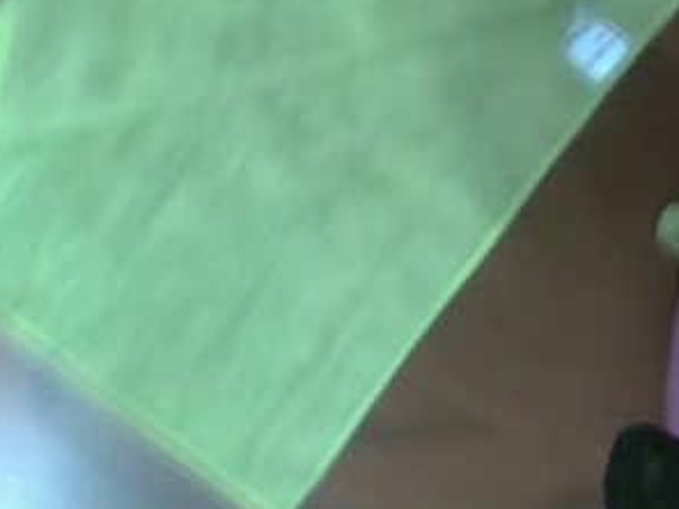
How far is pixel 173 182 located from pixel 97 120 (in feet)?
0.155

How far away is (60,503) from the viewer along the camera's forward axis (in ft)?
1.087

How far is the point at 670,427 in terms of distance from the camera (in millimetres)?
333

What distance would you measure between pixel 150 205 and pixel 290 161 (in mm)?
68

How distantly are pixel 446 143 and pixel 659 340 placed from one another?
4.91 inches

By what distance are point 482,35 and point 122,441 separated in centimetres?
24.7

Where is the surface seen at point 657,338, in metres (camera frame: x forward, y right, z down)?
(0.344, 0.135, 0.035)

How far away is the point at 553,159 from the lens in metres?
0.345

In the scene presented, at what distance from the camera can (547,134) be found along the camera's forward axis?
1.130 feet

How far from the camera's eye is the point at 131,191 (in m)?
0.335

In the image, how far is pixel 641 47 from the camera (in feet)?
1.142

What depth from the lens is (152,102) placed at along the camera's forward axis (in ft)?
1.107

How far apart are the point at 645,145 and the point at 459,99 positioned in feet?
0.274

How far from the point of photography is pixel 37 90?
0.335 meters

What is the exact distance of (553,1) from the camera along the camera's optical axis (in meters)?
0.347

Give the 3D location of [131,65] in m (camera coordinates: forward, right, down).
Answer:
(0.337, -0.098, -0.089)

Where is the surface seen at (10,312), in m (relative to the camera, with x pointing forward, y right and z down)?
(0.332, -0.154, 0.028)

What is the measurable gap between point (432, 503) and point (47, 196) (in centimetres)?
22.2
